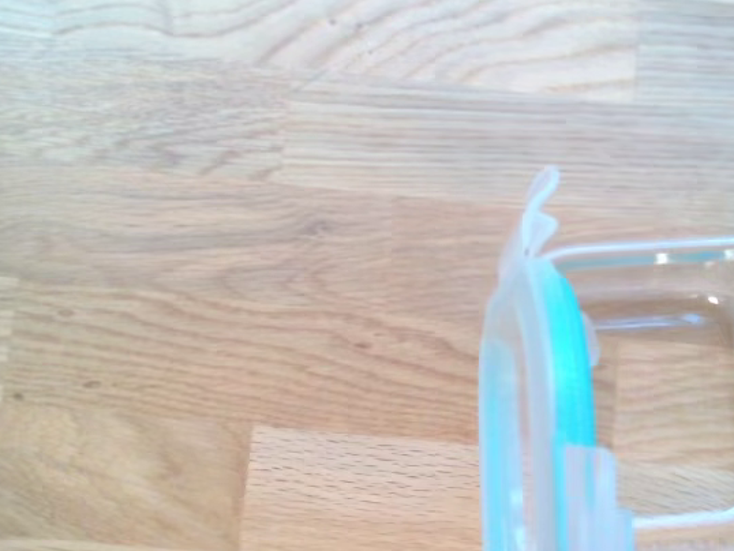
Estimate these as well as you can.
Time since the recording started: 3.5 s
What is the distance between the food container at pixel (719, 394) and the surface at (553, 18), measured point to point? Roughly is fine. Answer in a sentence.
They're about 7 in apart.
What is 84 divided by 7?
It is 12.
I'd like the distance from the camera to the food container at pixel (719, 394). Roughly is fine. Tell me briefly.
Approximately 14 in.
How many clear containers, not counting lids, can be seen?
There is one clear container in view.
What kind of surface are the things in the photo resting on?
They are on a light brown wooden surface with visible grain.
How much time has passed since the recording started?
3.5 seconds have passed since the recording started.
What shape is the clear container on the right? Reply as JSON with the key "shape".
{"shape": "rectangular with rounded corners"}
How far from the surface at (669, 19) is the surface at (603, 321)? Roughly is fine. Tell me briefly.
Straight line: 5 in.
